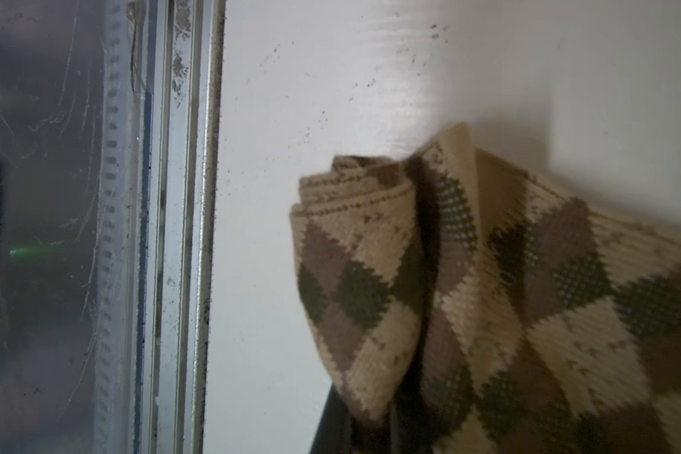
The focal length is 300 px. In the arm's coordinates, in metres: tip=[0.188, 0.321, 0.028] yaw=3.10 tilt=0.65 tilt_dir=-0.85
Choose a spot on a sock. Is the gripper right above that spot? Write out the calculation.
Sock: at (534, 299)
Spot straight below the gripper: (394, 350)
Gap right in the picture ≈ 0.046 m
Gap up in the picture ≈ 0.028 m
Picture right, in the arm's axes = (cos(yaw), sin(yaw)) = (cos(3.10), sin(3.10)) = (-0.999, 0.042)
Picture up, in the arm's axes = (-sin(yaw), cos(yaw)) = (-0.042, -0.999)
Move = gap right × picture right + gap up × picture up = 0.046 × (-0.999, 0.042) + 0.028 × (-0.042, -0.999) = (-0.047, -0.026) m
Target = tip + move = (0.188, 0.321) + (-0.047, -0.026) = (0.141, 0.295) m
Length of the move = √((-0.047)² + (-0.026)²) = 0.054 m
Lined up (within 0.02 m)? 0.054 ≥ 0.02, so no
